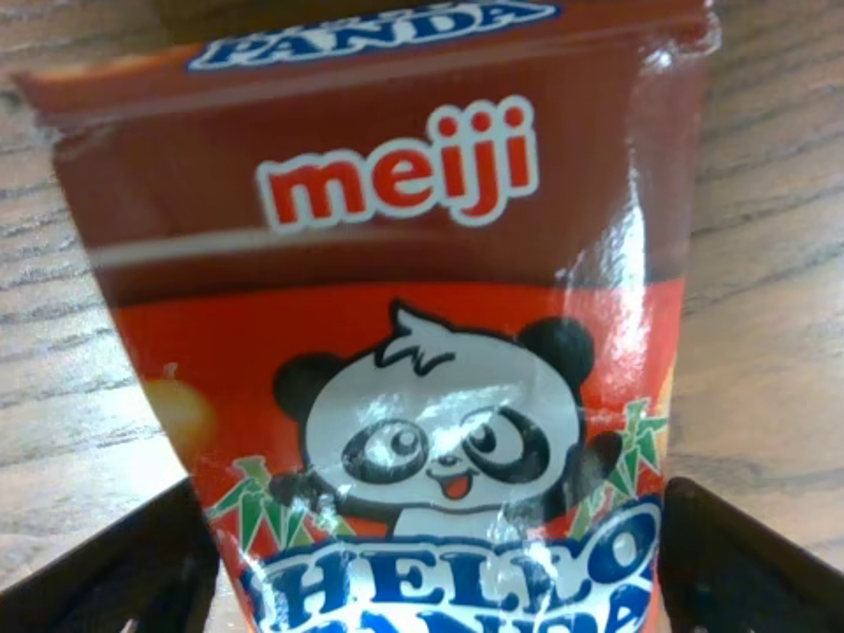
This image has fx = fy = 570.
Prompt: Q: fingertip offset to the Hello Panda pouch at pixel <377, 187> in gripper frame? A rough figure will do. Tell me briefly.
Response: 0.00 metres to the left, 0.06 metres up and 0.02 metres back to get there.

